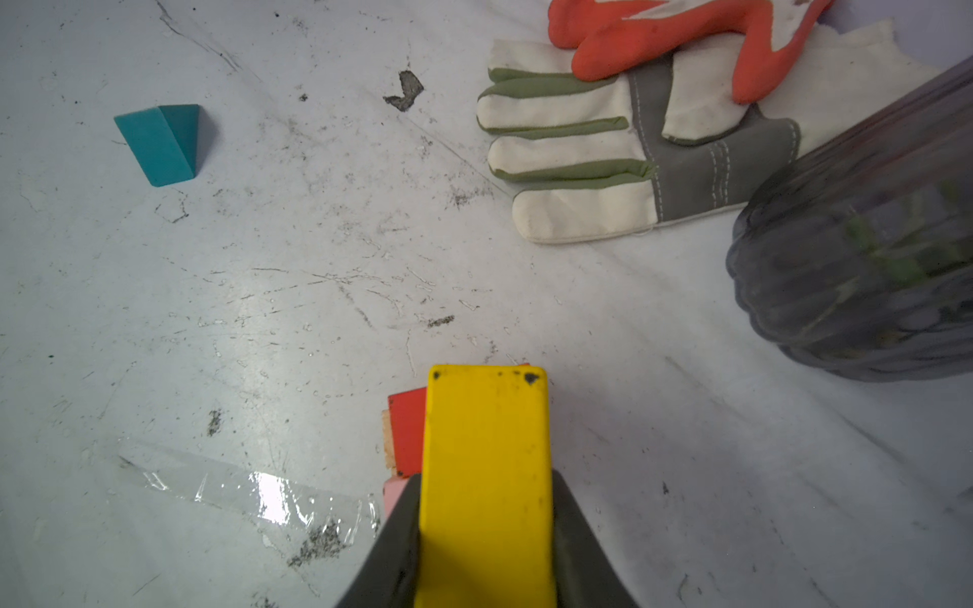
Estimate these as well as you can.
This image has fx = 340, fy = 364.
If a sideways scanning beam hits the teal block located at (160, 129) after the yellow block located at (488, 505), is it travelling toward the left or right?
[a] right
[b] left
[b] left

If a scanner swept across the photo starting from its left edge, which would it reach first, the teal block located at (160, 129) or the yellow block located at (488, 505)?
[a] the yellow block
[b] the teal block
[b] the teal block

